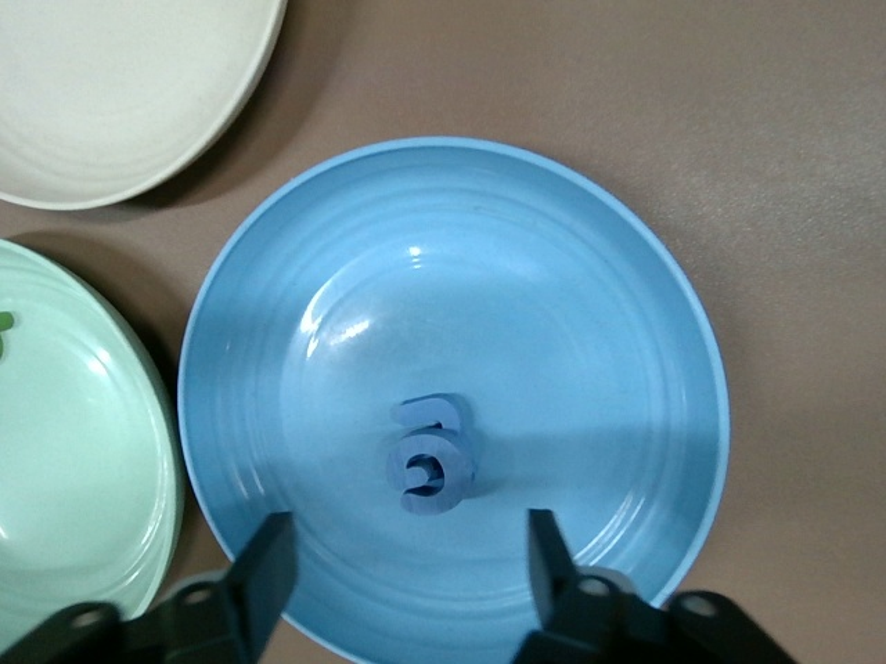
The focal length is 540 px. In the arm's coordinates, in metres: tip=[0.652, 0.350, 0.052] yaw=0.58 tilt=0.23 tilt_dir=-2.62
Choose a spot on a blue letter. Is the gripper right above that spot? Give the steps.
Blue letter: at (431, 469)
Where the gripper would land: (436, 486)
Offset right in the image ≈ -0.002 m
Offset up in the image ≈ 0.006 m
Image right, in the arm's axes = (cos(yaw), sin(yaw)) = (cos(0.58), sin(0.58)) = (0.836, 0.548)
Image up, in the arm's axes = (-sin(yaw), cos(yaw)) = (-0.548, 0.836)
Move = offset right * image right + offset up * image up = -0.002 * (0.836, 0.548) + 0.006 * (-0.548, 0.836) = (-0.005, 0.004) m
New position = tip + move = (0.652, 0.350) + (-0.005, 0.004) = (0.647, 0.354) m
Length of the move = sqrt((-0.005)^2 + 0.004^2) = 0.006 m
Lined up (within 0.02 m)? 0.006 < 0.02, so yes
